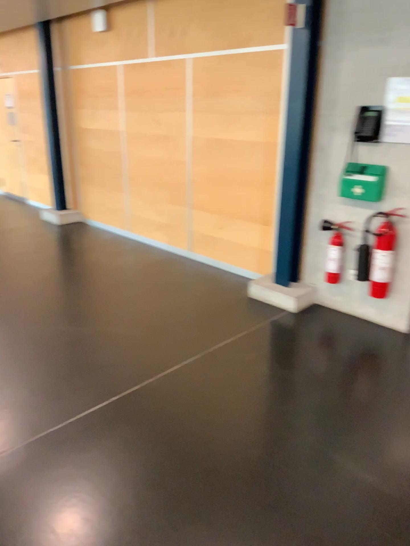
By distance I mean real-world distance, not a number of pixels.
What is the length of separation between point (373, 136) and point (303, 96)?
63 centimetres

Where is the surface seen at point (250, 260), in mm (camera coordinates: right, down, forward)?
(453, -68, 4477)

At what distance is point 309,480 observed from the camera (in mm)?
2053

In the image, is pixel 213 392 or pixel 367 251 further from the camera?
pixel 367 251

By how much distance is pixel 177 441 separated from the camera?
228 cm

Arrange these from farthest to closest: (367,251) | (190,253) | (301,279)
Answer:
(190,253), (301,279), (367,251)

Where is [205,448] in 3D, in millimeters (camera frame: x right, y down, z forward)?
(4, 899, 2242)

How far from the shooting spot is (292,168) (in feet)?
11.8

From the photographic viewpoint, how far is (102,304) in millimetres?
3854

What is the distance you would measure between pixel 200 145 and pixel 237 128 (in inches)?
19.6

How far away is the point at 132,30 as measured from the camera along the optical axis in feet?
15.6

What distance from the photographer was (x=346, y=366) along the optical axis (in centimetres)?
297

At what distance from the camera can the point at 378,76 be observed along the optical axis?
315cm

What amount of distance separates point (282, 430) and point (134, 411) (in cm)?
81

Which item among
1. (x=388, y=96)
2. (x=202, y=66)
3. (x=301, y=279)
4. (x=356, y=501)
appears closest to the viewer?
(x=356, y=501)

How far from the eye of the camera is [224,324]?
139 inches

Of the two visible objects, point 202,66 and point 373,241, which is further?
point 202,66

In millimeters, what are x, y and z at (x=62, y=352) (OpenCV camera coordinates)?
(-977, 584, 3102)

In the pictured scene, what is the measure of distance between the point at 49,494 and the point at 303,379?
5.18 ft

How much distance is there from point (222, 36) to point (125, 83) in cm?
142

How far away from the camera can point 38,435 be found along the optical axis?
90.8 inches

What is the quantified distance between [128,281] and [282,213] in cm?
162

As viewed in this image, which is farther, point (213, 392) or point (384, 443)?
point (213, 392)
